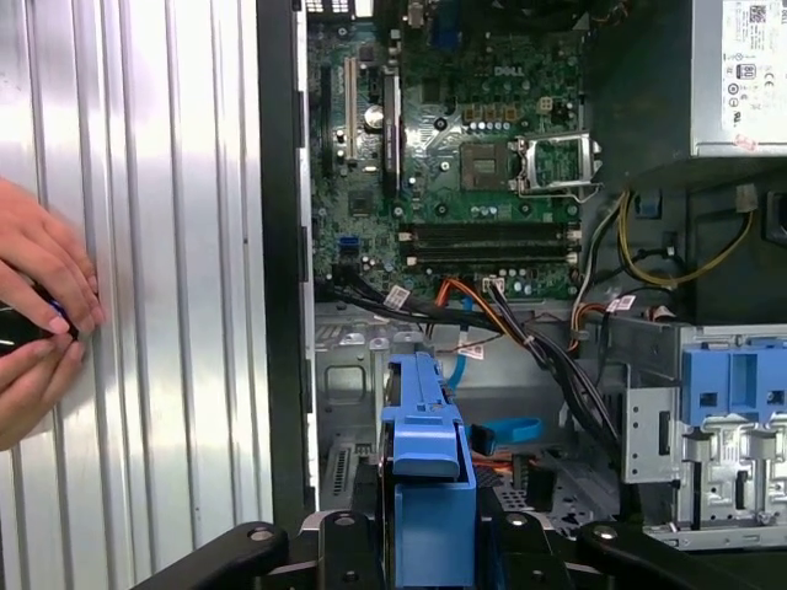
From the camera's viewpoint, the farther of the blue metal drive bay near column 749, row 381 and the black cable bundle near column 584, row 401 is the black cable bundle.
